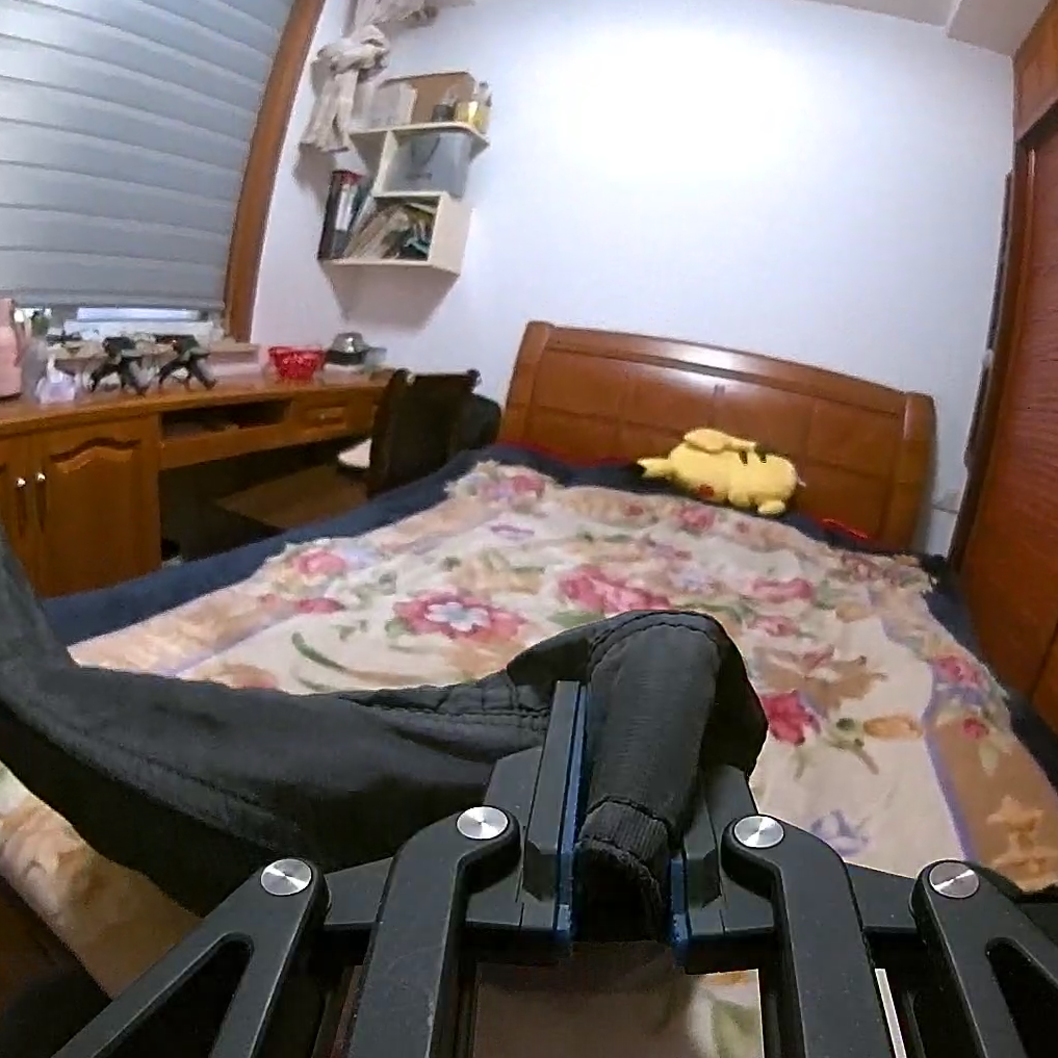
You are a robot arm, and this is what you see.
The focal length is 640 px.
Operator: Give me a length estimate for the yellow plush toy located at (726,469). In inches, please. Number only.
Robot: 16
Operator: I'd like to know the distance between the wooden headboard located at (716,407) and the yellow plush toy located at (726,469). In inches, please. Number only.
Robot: 12
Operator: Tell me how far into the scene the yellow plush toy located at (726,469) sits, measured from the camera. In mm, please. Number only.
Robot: 1886
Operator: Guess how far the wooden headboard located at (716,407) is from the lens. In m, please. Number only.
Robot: 2.08
